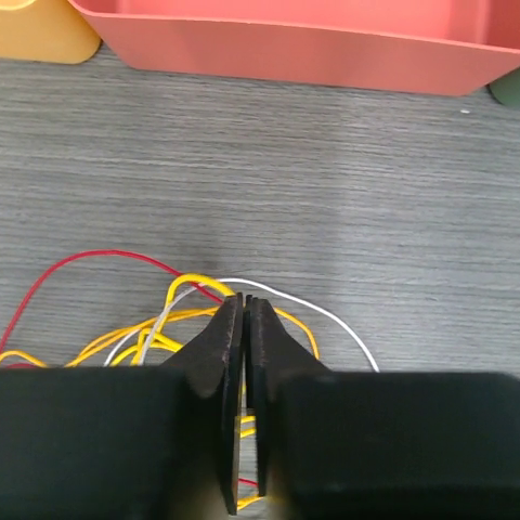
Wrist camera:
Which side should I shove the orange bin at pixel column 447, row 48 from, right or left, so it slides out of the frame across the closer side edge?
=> left
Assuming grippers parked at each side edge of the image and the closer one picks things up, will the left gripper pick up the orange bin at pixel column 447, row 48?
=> no
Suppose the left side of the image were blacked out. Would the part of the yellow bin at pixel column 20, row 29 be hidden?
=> yes
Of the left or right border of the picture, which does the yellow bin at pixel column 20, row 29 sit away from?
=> right
